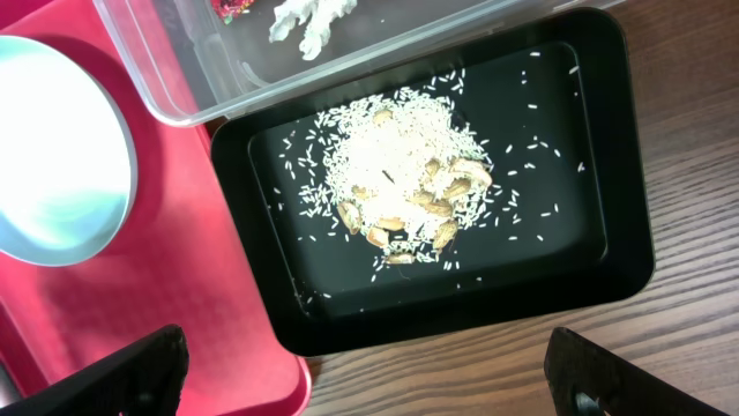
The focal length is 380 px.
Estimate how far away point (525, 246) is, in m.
0.282
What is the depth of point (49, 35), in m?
0.294
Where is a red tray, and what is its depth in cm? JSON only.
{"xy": [168, 276], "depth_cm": 33.1}
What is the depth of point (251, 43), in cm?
27.1
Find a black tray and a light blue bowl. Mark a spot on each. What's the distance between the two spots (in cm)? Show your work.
Black tray: pixel (524, 277), depth ≈ 28.8 cm
Light blue bowl: pixel (67, 155), depth ≈ 31.3 cm
Gap across the image ≈ 38.7 cm
Depth gap = 31.3 - 28.8 = 2.5 cm
Total distance = sqrt(gap across the image^2 + depth gap^2) = sqrt(38.7^2 + 2.5^2) = 38.8 cm
